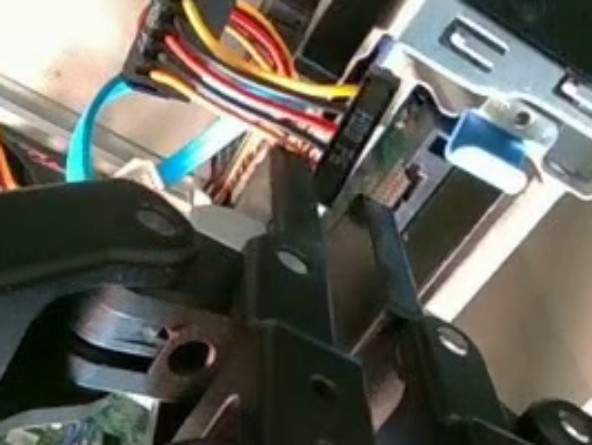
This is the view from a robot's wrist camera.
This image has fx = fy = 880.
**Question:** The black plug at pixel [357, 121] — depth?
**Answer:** 15 centimeters from the camera.

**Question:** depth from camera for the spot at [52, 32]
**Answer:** 33 centimeters, roughly.

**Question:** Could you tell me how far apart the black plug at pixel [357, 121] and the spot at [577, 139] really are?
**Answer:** Best guess: 6 centimeters.

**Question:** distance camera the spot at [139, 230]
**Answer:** Somewhere near 11 centimeters.

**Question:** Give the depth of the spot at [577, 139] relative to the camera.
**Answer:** I'd say 19 centimeters.

